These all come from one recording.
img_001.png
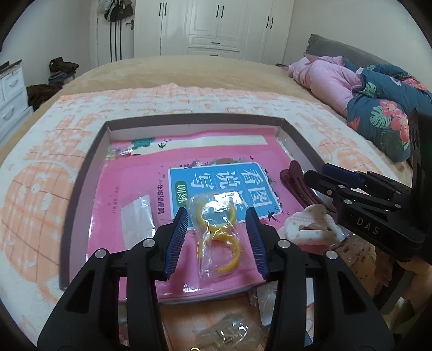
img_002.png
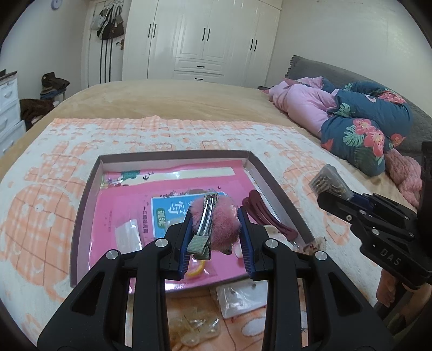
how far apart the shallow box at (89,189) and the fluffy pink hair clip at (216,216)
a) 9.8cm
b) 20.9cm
b)
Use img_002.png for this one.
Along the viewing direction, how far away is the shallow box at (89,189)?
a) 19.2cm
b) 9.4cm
a)
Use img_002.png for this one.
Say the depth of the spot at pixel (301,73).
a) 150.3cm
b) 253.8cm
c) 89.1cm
a)
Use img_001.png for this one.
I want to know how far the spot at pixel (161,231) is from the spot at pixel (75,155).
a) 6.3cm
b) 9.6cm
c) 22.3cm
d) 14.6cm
c)
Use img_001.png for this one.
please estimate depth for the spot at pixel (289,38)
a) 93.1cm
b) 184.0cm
b)
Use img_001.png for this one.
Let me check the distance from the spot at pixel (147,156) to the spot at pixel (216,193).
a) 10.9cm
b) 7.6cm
a)
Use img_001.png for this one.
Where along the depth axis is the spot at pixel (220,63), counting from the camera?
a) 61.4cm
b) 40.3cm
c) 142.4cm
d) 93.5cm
d)
